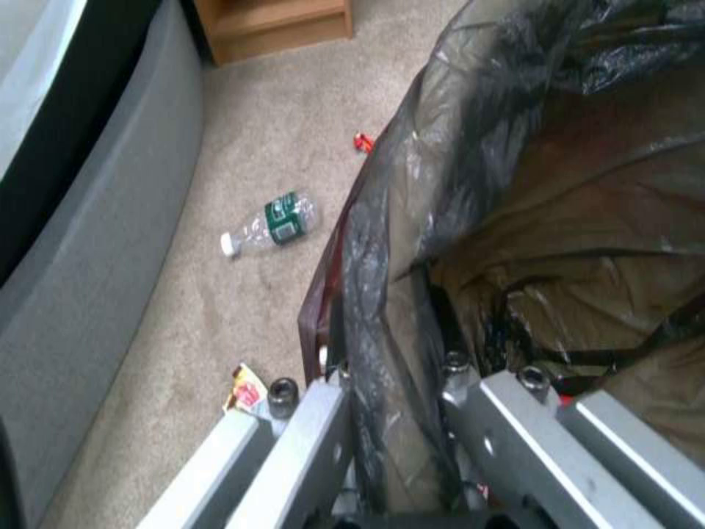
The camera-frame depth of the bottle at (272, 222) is 67.8 cm.
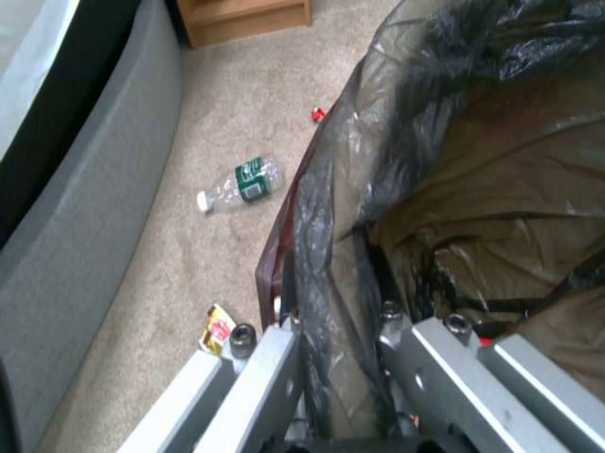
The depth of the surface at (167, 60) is 82.6 cm.
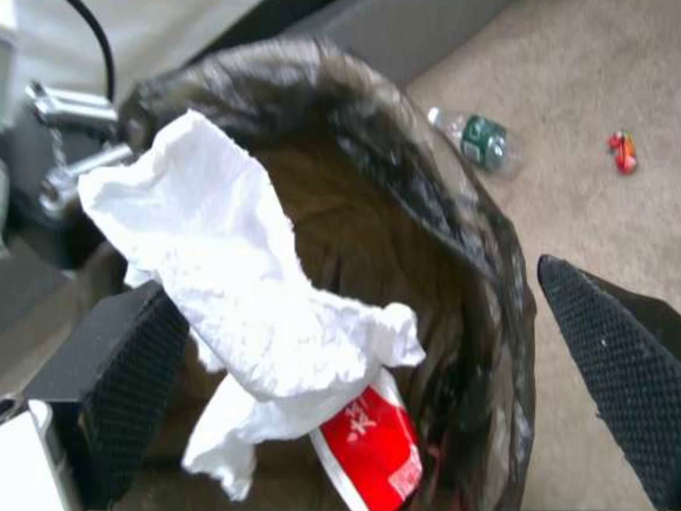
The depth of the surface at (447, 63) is 87.4 cm.
